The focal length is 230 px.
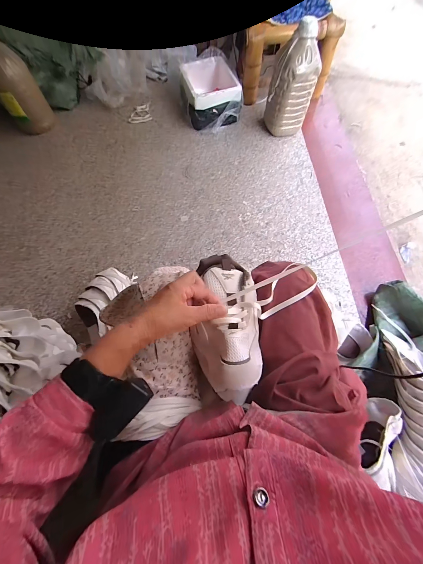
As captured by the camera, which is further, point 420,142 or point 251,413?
point 420,142

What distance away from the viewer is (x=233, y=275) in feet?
1.257

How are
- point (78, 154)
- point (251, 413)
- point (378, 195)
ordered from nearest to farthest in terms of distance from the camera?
point (251, 413)
point (378, 195)
point (78, 154)

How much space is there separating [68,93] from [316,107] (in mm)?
1440

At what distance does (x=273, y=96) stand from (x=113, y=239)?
3.293 ft

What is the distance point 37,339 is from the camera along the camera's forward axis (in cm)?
60.2

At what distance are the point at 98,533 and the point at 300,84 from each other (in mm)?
1444

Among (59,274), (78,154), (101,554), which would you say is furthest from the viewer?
(78,154)

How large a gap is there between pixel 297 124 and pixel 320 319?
1.188 m

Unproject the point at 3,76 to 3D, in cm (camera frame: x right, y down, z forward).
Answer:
(-94.0, -93.0, 105.5)

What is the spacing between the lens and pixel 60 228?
1014mm

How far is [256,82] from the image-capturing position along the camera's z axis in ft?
4.138

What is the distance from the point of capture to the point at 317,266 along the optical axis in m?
0.925

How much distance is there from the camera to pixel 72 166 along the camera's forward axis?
3.838 ft

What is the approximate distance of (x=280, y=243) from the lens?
0.959 meters

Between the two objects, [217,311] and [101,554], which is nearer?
[101,554]

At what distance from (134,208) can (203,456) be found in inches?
40.04

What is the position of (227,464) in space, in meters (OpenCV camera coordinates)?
(0.014, 0.165, 0.212)

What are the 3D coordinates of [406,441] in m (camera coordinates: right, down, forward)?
(0.504, 0.411, 0.604)

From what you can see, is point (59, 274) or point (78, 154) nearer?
point (59, 274)

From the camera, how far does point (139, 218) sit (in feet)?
3.407

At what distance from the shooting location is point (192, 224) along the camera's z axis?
1009 millimetres

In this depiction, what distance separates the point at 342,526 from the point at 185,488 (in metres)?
0.123
